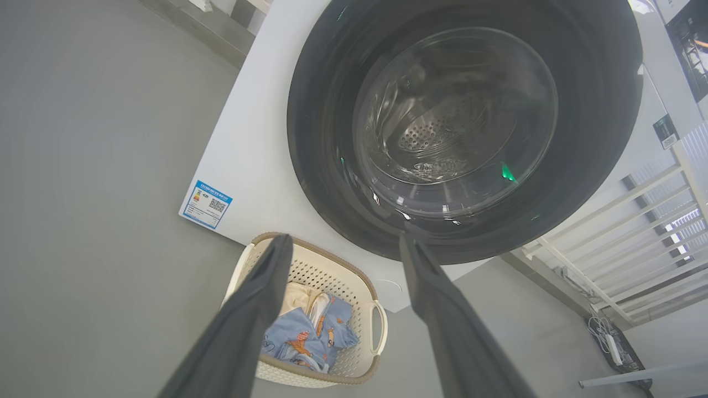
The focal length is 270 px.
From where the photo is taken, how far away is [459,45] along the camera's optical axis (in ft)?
1.18

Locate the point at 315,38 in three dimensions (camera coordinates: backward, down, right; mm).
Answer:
(-319, -184, -43)

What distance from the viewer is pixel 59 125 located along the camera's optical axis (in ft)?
1.68

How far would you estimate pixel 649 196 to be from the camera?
1302 millimetres

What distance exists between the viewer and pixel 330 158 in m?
0.42

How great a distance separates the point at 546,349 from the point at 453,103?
141.4cm

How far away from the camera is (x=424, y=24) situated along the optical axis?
0.33m

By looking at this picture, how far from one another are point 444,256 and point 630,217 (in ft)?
5.14

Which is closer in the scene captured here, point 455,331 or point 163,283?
point 455,331

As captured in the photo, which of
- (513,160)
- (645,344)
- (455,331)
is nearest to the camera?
(455,331)

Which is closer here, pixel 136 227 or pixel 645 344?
pixel 136 227

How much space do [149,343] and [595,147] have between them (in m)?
0.72

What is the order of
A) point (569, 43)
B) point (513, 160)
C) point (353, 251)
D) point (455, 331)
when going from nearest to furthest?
1. point (455, 331)
2. point (569, 43)
3. point (513, 160)
4. point (353, 251)

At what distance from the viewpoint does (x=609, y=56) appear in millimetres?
307

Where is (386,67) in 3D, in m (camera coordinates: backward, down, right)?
(-0.370, -0.172, 0.047)

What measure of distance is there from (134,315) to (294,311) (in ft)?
0.81

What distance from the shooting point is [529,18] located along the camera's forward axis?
313 mm

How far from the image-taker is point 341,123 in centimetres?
40.0

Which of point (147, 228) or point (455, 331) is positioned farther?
point (147, 228)

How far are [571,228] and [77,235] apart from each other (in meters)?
1.97

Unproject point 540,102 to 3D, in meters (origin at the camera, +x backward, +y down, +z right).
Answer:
(-0.391, -0.134, 0.275)

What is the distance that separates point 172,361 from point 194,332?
0.164ft

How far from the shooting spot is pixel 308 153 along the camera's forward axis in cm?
41.1
